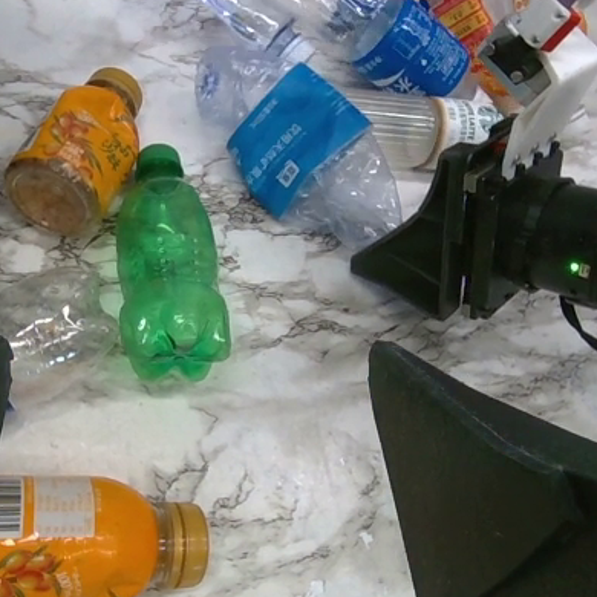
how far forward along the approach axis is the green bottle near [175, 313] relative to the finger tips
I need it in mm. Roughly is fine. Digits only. 103
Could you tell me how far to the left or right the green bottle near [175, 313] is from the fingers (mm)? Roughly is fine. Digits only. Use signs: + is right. -14
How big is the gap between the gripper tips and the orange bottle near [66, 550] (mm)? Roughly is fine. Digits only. 153
